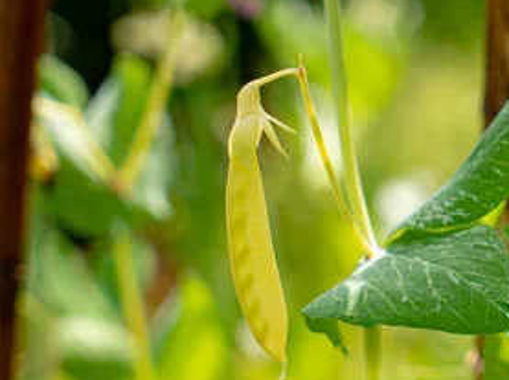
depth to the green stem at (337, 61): 505 millimeters
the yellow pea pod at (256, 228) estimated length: 68 millimeters
